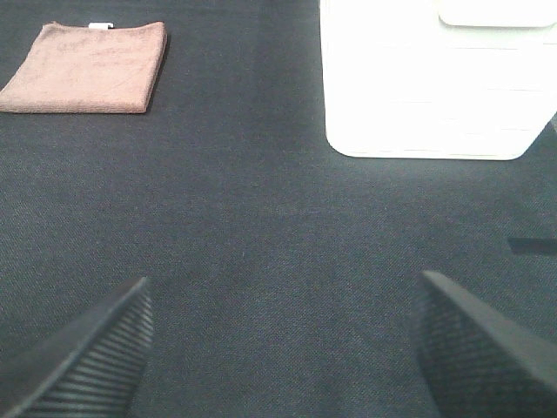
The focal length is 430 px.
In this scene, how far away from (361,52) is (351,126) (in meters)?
0.09

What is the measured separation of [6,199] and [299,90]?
0.35 metres

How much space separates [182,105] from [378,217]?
10.77 inches

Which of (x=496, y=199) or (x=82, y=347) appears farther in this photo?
(x=496, y=199)

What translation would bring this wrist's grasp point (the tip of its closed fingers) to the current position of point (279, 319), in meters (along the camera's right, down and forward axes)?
(0.001, 0.074, 0.249)

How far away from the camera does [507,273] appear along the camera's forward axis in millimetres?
399

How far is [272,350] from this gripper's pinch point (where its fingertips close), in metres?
0.25

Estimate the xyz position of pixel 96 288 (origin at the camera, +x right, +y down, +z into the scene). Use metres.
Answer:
(-0.160, 0.083, 0.383)

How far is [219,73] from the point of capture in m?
0.58

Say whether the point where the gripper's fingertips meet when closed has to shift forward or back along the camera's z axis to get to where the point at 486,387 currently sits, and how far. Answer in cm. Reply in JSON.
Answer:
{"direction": "back", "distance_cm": 3.6}

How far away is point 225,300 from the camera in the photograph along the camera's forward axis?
1.241 ft

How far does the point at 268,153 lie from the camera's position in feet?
1.61

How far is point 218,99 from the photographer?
1.787ft

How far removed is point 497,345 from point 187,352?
0.31 metres

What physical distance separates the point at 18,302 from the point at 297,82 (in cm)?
39.4

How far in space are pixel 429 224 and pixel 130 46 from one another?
17.30 inches

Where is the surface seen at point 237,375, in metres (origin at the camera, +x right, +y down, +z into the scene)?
(-0.032, 0.141, 0.340)

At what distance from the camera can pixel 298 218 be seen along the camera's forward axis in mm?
434

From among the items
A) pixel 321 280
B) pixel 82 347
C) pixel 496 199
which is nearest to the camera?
pixel 82 347

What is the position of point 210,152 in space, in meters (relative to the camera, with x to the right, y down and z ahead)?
(-0.077, -0.046, 0.488)

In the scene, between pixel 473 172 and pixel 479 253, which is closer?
pixel 479 253

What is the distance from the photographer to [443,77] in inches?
14.93

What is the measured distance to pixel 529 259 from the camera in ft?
1.34

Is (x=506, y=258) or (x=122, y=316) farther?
(x=506, y=258)

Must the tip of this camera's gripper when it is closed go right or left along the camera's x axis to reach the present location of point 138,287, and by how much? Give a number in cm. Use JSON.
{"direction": "left", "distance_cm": 3.5}

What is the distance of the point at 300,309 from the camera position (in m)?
0.37

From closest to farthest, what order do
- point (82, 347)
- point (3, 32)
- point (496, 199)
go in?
point (82, 347), point (496, 199), point (3, 32)
